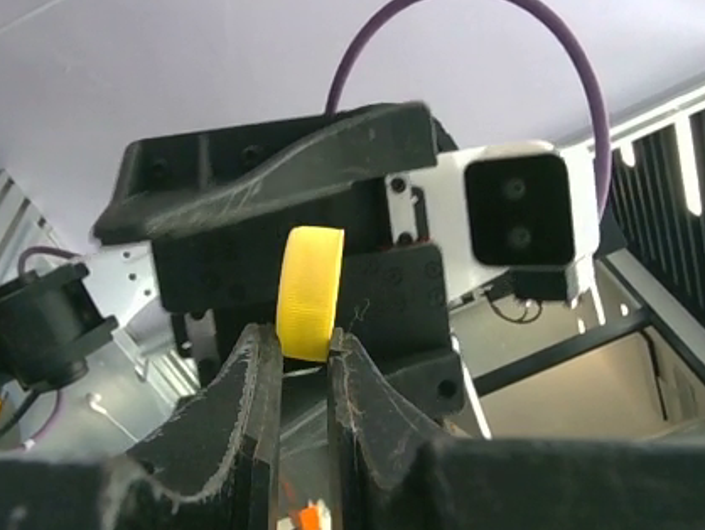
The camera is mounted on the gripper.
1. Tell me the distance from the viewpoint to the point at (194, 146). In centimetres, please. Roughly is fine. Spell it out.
Twenty-one centimetres
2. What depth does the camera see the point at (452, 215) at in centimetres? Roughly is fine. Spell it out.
Twenty-five centimetres
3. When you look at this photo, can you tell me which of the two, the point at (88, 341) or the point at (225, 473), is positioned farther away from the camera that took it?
The point at (88, 341)
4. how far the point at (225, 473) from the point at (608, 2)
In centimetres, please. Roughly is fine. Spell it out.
Eighty-two centimetres
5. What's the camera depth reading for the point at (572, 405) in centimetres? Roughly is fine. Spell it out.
Four hundred fifty-four centimetres
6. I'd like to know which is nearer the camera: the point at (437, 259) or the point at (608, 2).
The point at (437, 259)
